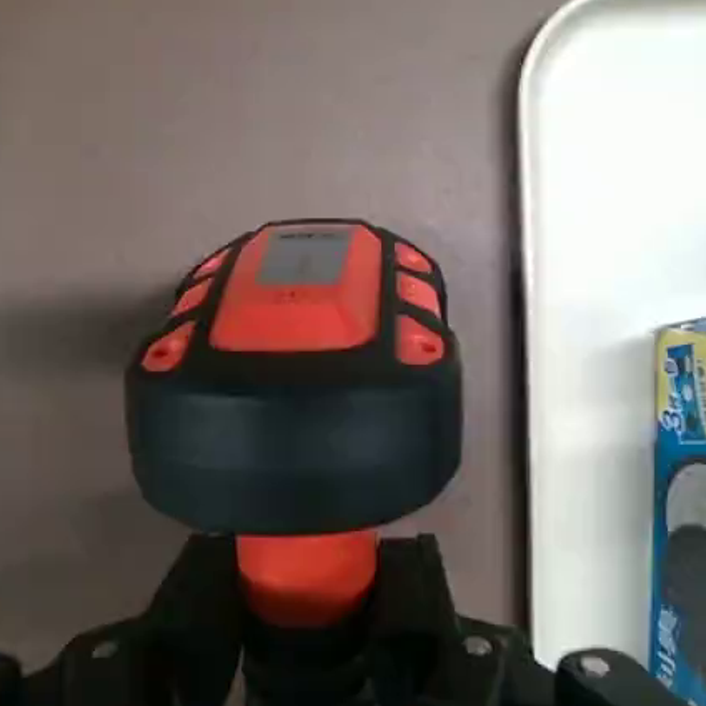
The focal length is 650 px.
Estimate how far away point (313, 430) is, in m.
0.088
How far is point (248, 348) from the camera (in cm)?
9.8
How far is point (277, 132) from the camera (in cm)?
21.8
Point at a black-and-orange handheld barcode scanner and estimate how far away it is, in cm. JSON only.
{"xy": [293, 400], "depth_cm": 8.8}
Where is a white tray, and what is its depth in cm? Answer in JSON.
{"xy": [701, 112], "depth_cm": 21.4}
